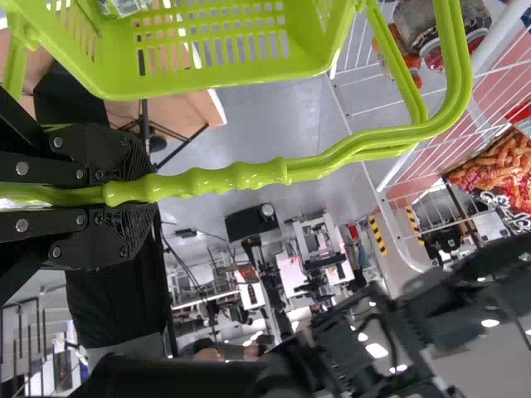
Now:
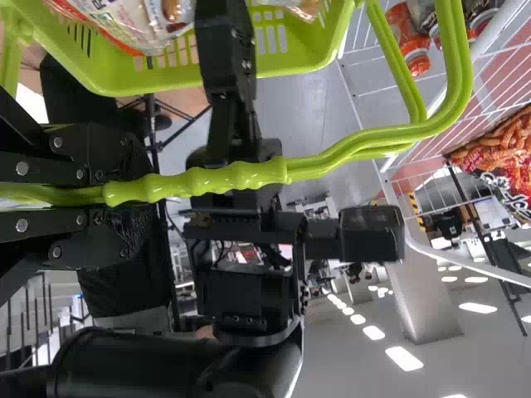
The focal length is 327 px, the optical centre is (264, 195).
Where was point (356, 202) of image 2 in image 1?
[353, 217]
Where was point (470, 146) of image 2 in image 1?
[467, 166]
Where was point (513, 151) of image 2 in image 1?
[509, 169]
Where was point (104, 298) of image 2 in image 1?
[96, 326]
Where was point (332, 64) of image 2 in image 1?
[325, 82]
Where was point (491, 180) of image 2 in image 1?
[491, 199]
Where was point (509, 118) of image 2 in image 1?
[502, 137]
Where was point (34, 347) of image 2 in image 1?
[27, 375]
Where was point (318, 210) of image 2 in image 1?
[315, 226]
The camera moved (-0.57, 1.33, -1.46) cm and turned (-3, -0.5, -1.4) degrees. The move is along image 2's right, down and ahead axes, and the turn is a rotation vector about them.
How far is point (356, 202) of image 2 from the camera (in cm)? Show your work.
Same point in image 1: (353, 217)
Lens distortion: small
With the camera's turn undone = (353, 217) rotated by (3, 0.5, 1.4) degrees = (356, 202)
Shift in x = 356 - 356 = 0 px, too small to triangulate
Depth by eye ≈ 567.7 cm
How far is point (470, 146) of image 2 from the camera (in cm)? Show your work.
Same point in image 1: (467, 166)
Lens distortion: small
With the camera's turn undone = (467, 166) rotated by (3, 0.5, 1.4) degrees = (473, 154)
Shift in y = 154 - 146 = 8 px, too small to triangulate
Depth by eye ≈ 55.7 cm
